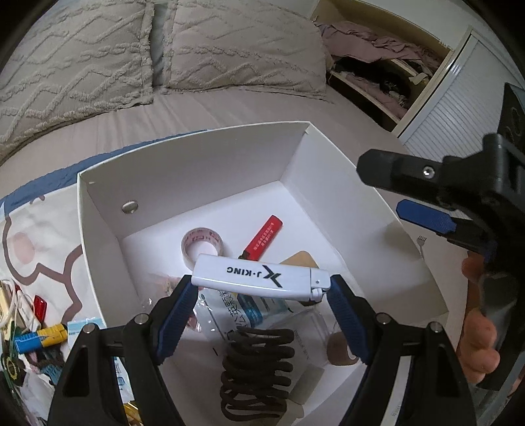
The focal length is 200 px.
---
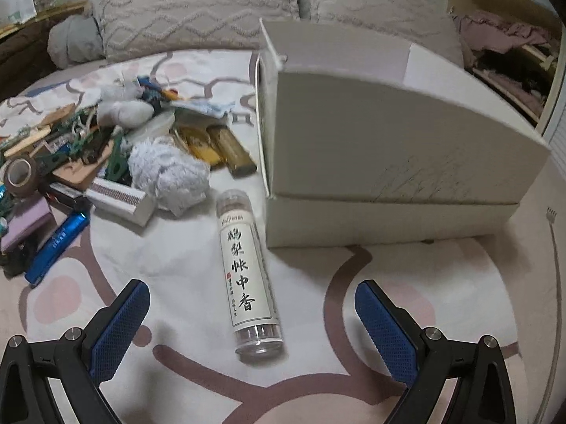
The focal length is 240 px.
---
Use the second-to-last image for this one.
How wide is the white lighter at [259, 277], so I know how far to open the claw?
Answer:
1.8 centimetres wide.
